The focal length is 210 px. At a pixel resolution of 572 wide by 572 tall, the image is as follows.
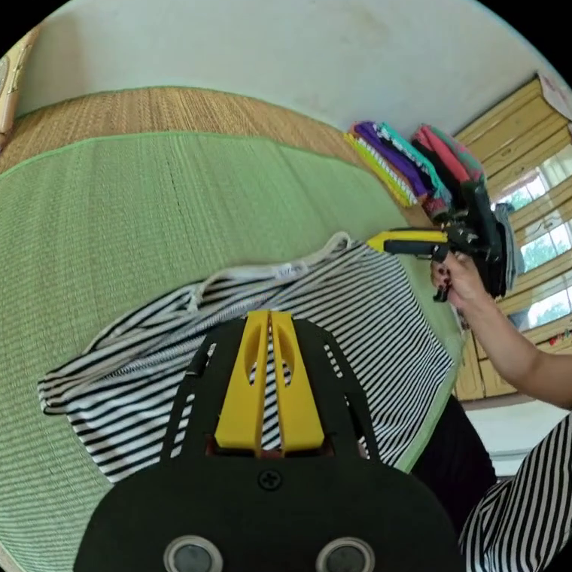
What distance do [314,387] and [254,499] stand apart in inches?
1.83

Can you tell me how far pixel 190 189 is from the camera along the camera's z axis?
0.255 m

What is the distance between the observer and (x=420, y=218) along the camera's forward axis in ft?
2.522

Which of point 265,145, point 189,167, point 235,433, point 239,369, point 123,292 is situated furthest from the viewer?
point 265,145

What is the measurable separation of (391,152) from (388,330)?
67.1 centimetres

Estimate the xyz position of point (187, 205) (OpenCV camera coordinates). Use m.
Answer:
(-0.121, -0.105, 0.244)

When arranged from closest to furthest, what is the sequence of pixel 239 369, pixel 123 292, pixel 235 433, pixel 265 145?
pixel 235 433 < pixel 239 369 < pixel 123 292 < pixel 265 145

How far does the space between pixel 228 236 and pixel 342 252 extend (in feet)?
0.625

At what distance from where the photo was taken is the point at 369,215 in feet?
1.610

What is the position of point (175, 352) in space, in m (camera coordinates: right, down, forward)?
(-0.100, 0.058, 0.169)

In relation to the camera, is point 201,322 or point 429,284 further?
point 429,284

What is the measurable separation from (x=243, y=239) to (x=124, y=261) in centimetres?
14.3

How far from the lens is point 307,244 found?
32.4 centimetres

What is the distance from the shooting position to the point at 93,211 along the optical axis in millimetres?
175

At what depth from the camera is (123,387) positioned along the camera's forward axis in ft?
0.423

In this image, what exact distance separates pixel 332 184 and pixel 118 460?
57.0 cm

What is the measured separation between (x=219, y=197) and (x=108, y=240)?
0.153 m

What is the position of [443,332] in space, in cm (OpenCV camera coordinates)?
(42.9, 10.6, 47.7)

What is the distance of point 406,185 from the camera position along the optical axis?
67.1cm

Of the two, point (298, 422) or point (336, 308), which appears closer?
point (298, 422)

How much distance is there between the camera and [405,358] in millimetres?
330

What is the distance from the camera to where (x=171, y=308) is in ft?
0.607

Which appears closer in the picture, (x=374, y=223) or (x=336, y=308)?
(x=336, y=308)
